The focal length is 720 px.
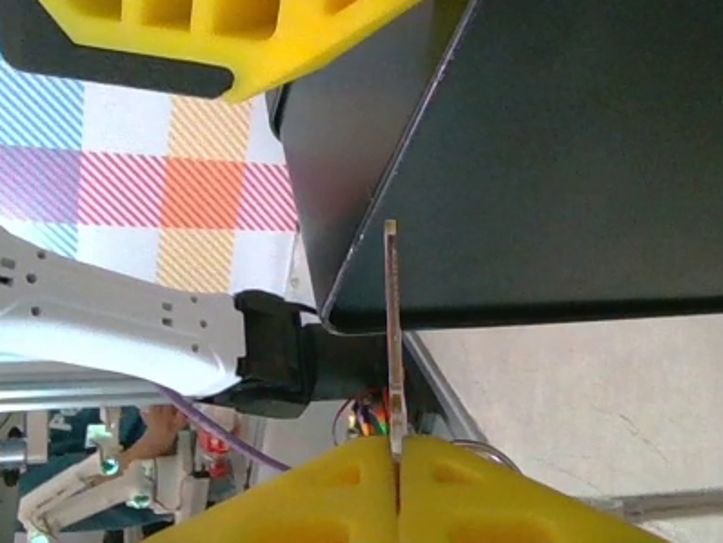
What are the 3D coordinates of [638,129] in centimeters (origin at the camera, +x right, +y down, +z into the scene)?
(5.9, -3.0, 14.7)

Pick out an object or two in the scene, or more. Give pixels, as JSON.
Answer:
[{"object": "key", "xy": [391, 324]}]

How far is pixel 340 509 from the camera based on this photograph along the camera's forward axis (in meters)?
0.075

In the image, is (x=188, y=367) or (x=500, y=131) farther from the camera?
(x=188, y=367)

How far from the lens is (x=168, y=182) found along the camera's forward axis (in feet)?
2.641

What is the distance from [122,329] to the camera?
1.475ft

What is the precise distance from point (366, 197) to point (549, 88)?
0.143 ft

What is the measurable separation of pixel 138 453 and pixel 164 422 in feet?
0.297

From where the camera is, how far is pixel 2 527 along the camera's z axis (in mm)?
1045

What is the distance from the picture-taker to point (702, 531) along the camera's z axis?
0.286 m

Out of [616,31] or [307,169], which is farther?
[307,169]

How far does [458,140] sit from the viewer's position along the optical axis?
0.136 metres

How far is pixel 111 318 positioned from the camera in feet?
1.459

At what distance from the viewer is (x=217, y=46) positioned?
0.375ft

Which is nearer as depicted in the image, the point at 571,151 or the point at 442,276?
the point at 571,151

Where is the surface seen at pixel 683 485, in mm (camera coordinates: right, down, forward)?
(133, 88, 296)

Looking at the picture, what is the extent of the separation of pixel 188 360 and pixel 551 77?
1.311 feet

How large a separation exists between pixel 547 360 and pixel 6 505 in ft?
3.117
